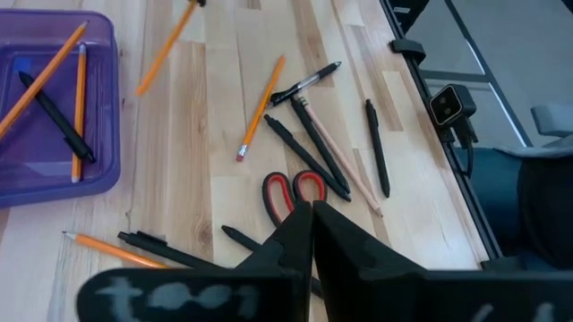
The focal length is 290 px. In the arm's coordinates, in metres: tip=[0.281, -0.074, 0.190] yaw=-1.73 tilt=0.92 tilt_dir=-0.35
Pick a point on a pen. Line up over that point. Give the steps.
Pen: pixel (54, 117)
Spot straight below the gripper: (251, 289)
Error right in the image ≈ -0.213 m
Error up in the image ≈ 0.151 m
Image right, in the arm's axes = (cos(yaw), sin(yaw)) = (cos(-1.73), sin(-1.73)) = (-0.159, -0.987)
Image up, in the arm's axes = (-sin(yaw), cos(yaw)) = (0.987, -0.159)
Move = error right * image right + error up * image up = -0.213 * (-0.159, -0.987) + 0.151 * (0.987, -0.159) = (0.183, 0.186) m
Target = tip + move = (0.281, -0.074) + (0.183, 0.186) = (0.464, 0.112) m
Length of the move = sqrt(0.183^2 + 0.186^2) = 0.261 m
Already lined up (within 0.02 m)? 0.261 >= 0.02, so no
